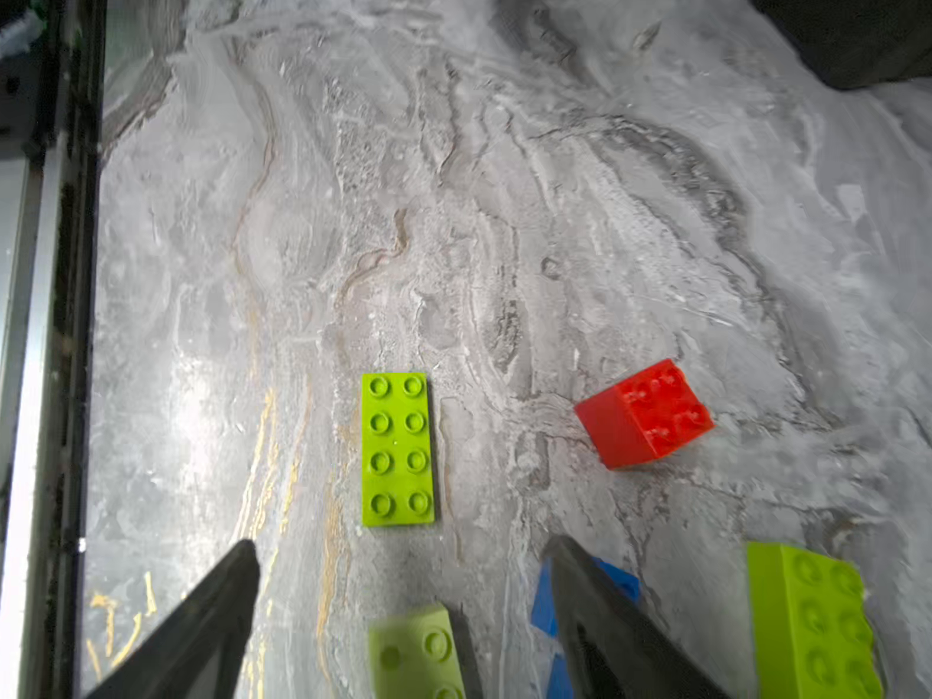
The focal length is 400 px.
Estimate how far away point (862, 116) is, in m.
0.323
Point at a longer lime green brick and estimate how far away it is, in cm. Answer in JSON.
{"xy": [809, 619], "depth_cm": 16.4}
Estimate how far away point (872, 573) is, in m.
0.192
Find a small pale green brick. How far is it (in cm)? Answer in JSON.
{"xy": [415, 668], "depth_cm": 14.6}
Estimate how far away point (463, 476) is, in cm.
19.0
